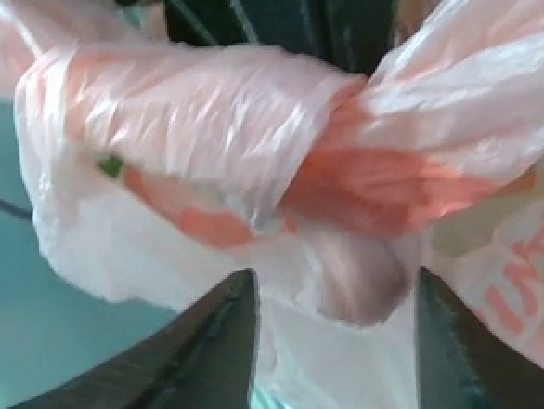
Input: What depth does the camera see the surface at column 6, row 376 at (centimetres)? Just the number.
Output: 82.3
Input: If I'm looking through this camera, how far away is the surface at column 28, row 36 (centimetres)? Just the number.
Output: 15.5
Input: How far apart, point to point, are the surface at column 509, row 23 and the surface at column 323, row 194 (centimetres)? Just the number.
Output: 4.5
